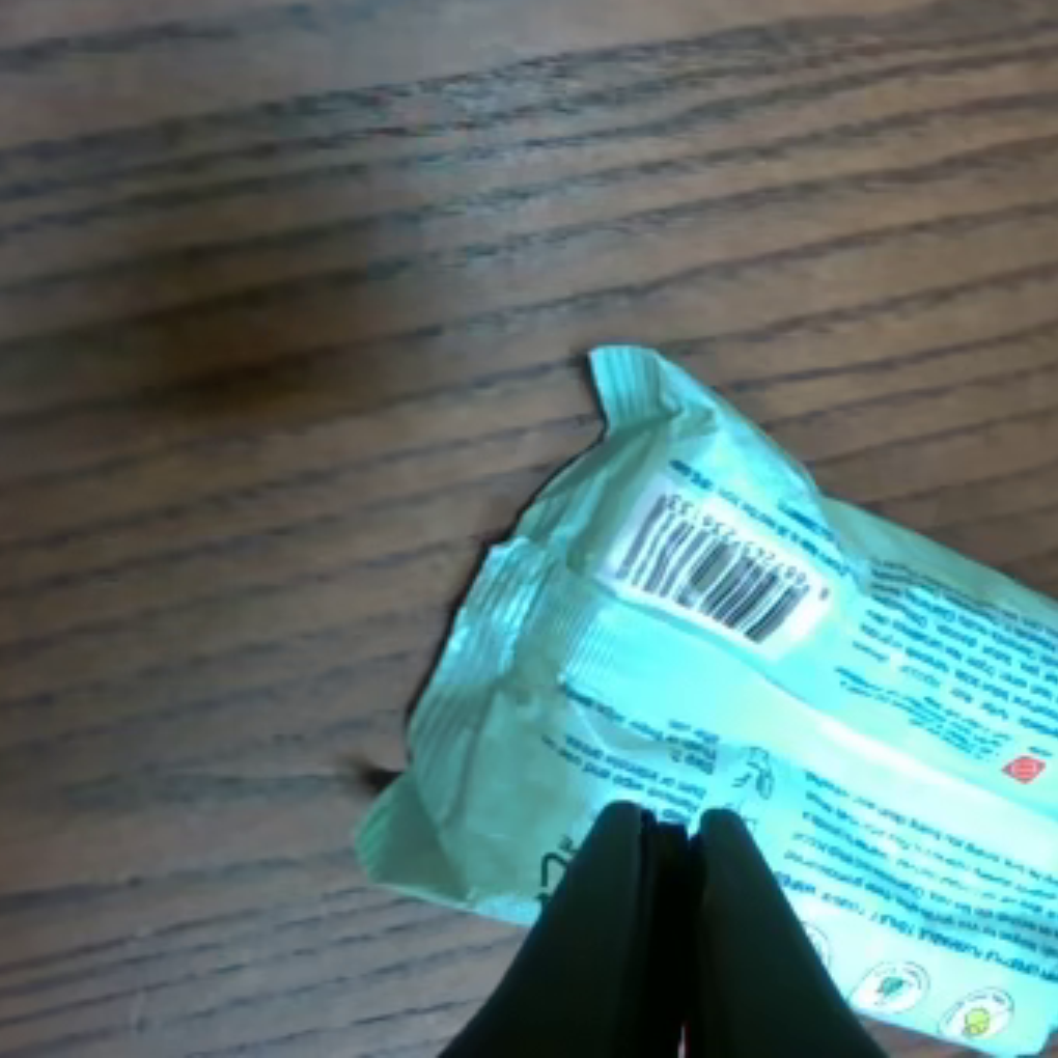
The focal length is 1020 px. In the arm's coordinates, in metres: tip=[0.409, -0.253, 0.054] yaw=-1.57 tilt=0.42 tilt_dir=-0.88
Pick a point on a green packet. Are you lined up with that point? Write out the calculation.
Green packet: pixel (739, 651)
Where the gripper would land: (559, 700)
Error right in the picture ≈ 0.023 m
Error up in the picture ≈ 0.006 m
Picture right, in the arm's axes = (cos(yaw), sin(yaw)) = (cos(-1.57), sin(-1.57)) = (0.001, -1.000)
Picture up, in the arm's axes = (-sin(yaw), cos(yaw)) = (1.000, 0.001)
Move = error right · picture right + error up · picture up = 0.023 · (0.001, -1.000) + 0.006 · (1.000, 0.001) = (0.006, -0.023) m
Goal = tip + move = (0.409, -0.253) + (0.006, -0.023) = (0.415, -0.276) m
Distance to move = √(0.006² + (-0.023)²) = 0.024 m
Lined up (within 0.02 m)? 0.024 ≥ 0.02, so no
